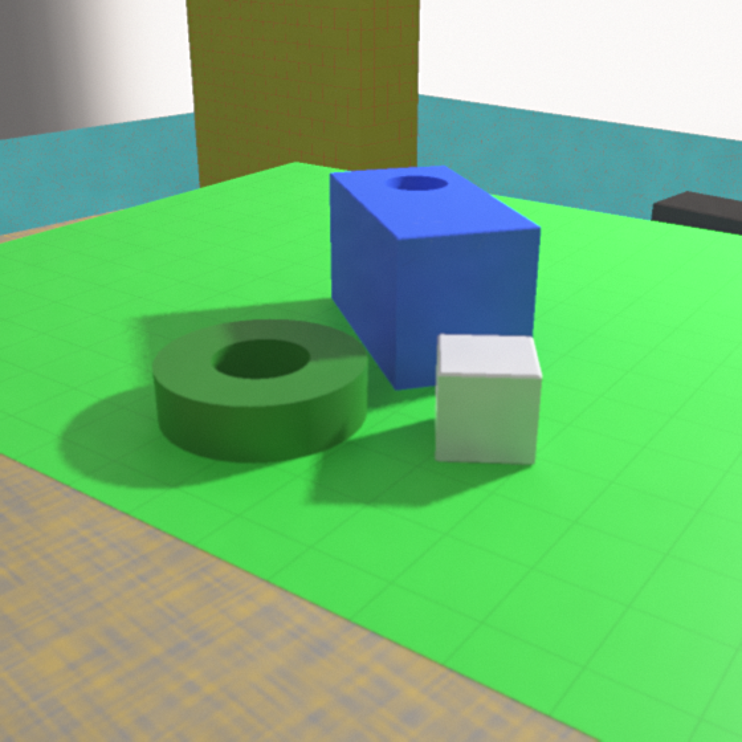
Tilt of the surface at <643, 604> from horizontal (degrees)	0
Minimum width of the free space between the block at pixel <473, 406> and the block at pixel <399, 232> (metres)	0.023
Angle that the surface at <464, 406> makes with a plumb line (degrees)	0
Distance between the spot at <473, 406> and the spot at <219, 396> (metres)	0.075
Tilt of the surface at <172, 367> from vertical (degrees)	90
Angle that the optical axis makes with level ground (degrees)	25
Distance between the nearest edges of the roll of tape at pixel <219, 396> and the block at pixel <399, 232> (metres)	0.012
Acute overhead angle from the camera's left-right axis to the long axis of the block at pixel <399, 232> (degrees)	74
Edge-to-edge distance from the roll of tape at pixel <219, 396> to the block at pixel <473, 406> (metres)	0.022
